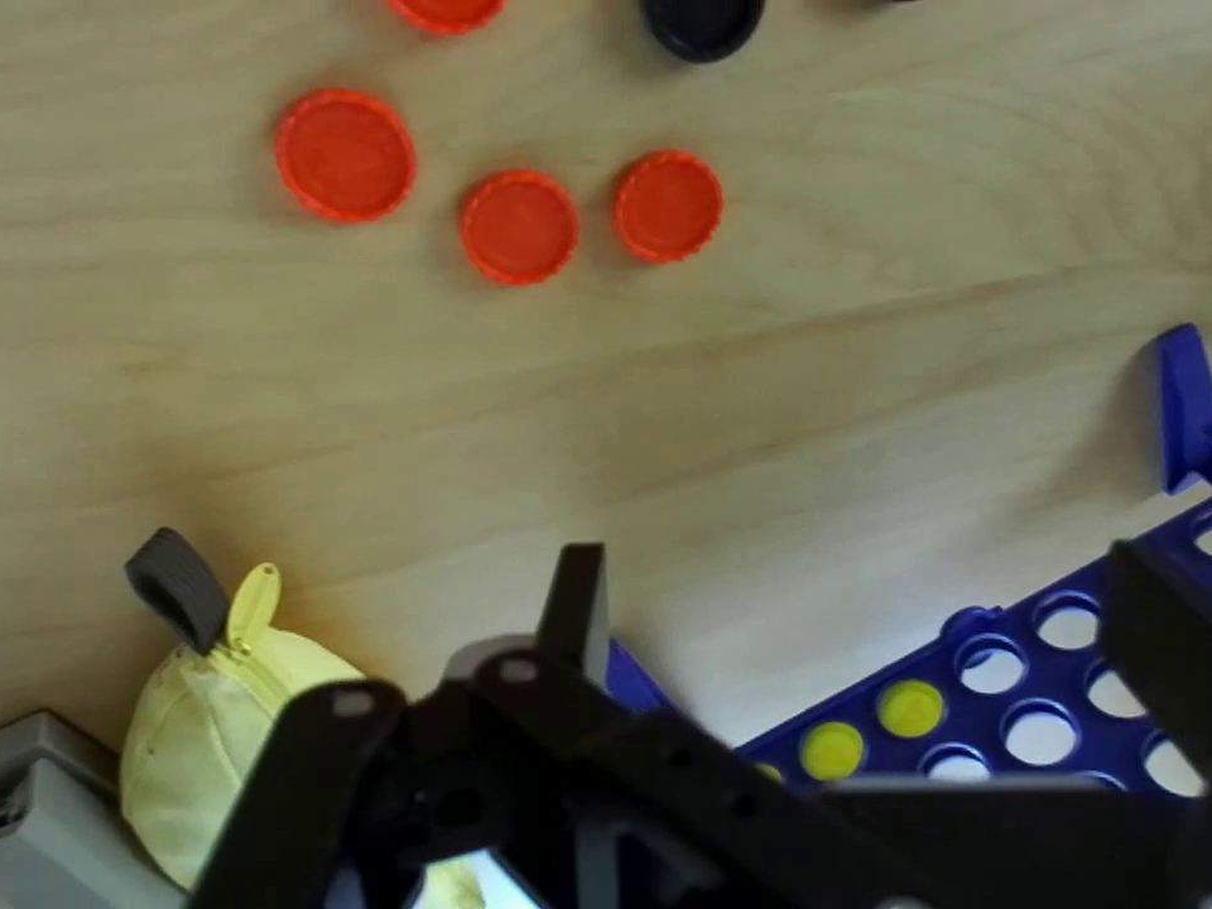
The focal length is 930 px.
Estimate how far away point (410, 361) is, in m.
0.27
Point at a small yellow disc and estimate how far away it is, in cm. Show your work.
Pixel: (835, 746)
Endpoints: (801, 751), (864, 751)
Span in the image = 864 − 801 = 63 px
Physical span ≈ 2.4 cm
Distance from the camera = focal length × physical span / span in the image = 930 × 2.4 / 63 = 35.4 cm
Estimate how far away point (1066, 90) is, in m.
0.28
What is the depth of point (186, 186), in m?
0.23
